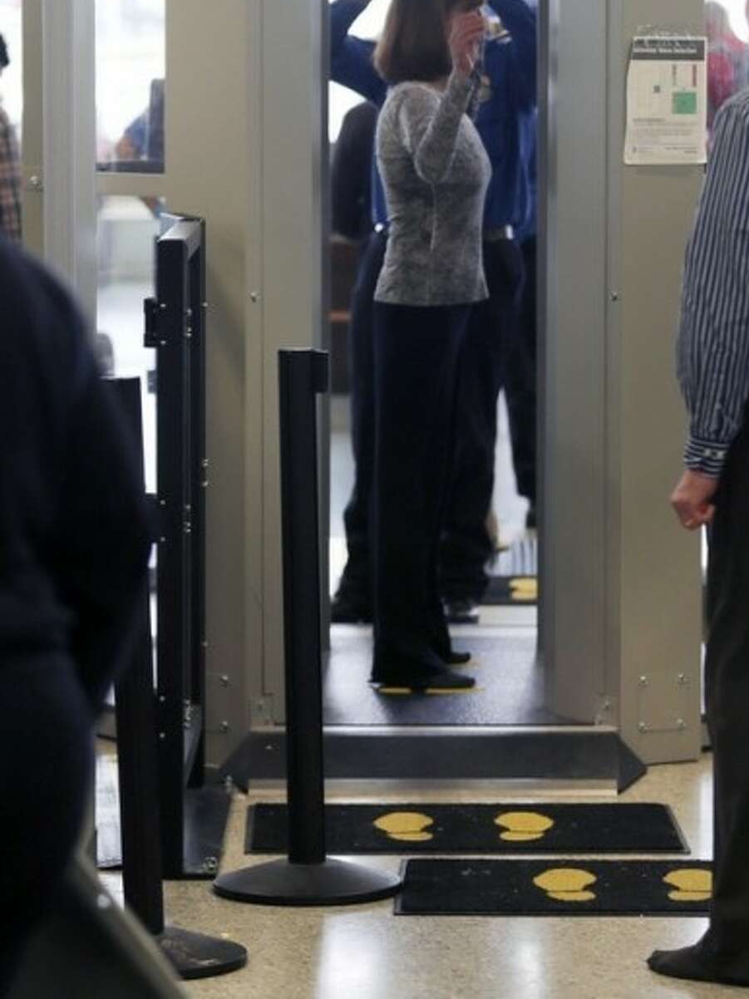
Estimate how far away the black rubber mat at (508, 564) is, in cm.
1420.3
